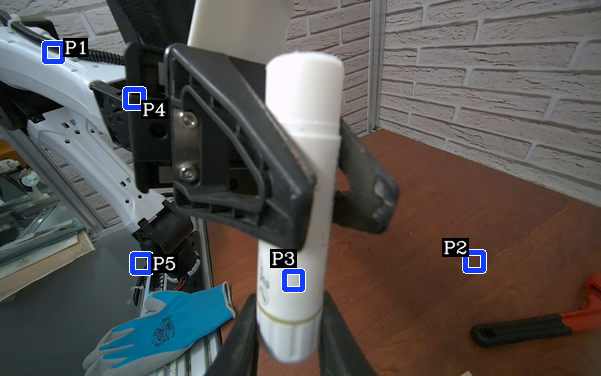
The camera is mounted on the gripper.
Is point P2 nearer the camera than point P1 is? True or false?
False

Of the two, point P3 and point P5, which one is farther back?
Point P5

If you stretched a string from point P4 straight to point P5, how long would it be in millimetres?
Around 533 millimeters

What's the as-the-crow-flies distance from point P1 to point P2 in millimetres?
Around 656 millimeters

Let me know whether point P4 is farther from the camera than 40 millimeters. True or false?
True

